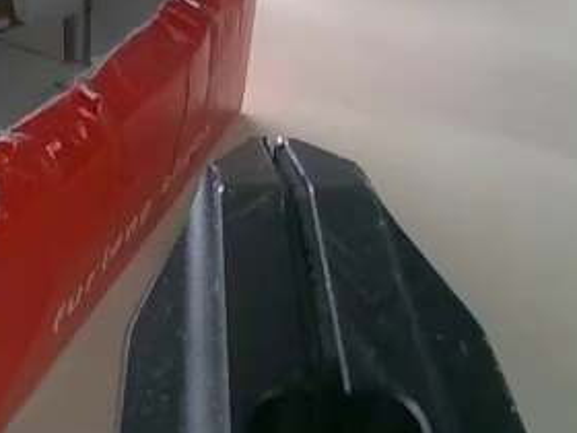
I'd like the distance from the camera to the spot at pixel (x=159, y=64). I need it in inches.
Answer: 6.6
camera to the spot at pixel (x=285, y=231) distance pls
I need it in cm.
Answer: 7.2
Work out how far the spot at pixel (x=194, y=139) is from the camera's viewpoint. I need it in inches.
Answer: 8.1
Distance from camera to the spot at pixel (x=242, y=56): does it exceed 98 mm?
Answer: Yep.
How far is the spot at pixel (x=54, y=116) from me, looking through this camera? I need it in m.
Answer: 0.136
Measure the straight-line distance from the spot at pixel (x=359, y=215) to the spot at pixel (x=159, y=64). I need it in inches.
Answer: 4.1
